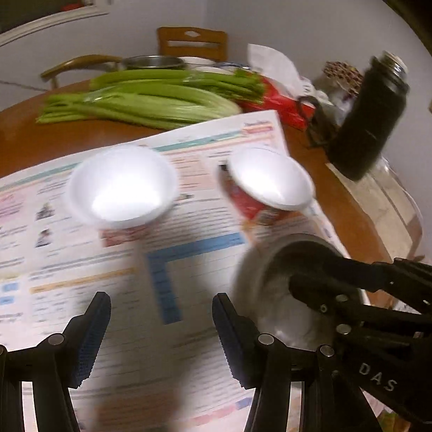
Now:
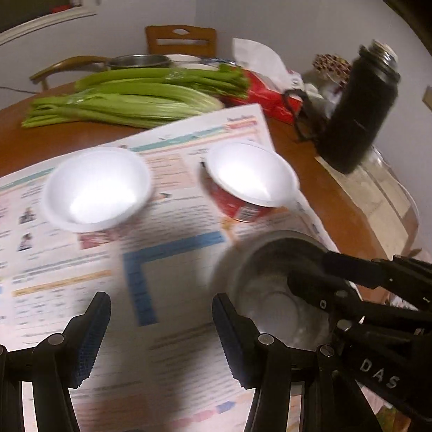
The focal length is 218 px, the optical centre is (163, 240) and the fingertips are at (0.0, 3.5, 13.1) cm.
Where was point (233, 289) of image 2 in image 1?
[255, 290]
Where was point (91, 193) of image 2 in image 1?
[115, 191]
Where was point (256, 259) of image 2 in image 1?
[276, 261]
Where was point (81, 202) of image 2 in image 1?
[104, 199]
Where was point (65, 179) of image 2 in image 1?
[89, 176]
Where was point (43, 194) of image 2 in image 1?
[67, 189]
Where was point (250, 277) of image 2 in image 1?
[269, 278]
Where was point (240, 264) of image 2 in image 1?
[260, 266]
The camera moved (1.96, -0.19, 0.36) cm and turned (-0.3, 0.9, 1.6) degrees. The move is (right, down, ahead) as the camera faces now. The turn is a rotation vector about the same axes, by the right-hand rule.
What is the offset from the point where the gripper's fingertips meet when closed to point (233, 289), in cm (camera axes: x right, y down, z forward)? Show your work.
Match in image 1: (255, 290)
Lens distortion: too large to triangulate
Estimated depth ≈ 15.5 cm
Right of the camera ≈ 5.3 cm
Down from the camera ≈ 3.7 cm
Offset = (right, down, depth) - fingertips = (5.3, 3.7, 15.5) - (0.0, 3.5, 13.1) = (5.3, 0.2, 2.4) cm
Between the fingers? no
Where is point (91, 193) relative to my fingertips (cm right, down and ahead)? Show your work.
Match in image 1: (115, 191)
Lens distortion: too large to triangulate
Estimated depth ≈ 23.8 cm
Right of the camera ≈ -8.3 cm
Down from the camera ≈ -5.4 cm
Offset = (right, down, depth) - fingertips = (-8.3, -5.4, 23.8) - (0.0, 3.5, 13.1) = (-8.3, -8.9, 10.7) cm
Between the fingers? no
